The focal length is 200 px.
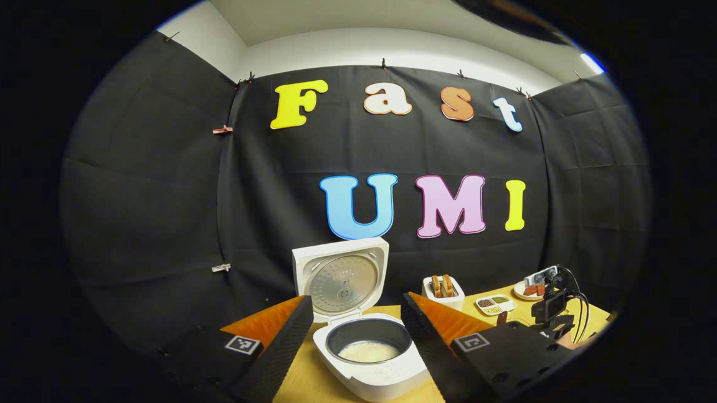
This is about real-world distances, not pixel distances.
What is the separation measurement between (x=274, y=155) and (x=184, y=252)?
632 mm

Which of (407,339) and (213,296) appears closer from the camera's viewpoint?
(407,339)

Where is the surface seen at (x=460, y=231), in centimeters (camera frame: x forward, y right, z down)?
(82.9, 47.1, 15.6)

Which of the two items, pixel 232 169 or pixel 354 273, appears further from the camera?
pixel 232 169

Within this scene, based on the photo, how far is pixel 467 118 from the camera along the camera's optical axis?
849mm

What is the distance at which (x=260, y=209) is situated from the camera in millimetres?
829

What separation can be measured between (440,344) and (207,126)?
1072 millimetres

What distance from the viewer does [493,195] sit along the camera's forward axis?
83.3 centimetres

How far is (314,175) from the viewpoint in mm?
844

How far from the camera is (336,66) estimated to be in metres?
0.868

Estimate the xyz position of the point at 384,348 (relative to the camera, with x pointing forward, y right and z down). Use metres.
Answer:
(0.398, 0.077, 0.454)

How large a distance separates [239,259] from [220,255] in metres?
0.097

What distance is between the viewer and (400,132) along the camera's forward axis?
0.852 metres

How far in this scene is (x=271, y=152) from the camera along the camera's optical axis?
0.845 m

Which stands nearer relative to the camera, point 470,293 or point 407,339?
point 407,339

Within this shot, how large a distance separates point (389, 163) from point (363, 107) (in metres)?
0.344

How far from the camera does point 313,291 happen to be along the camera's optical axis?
15.70 inches
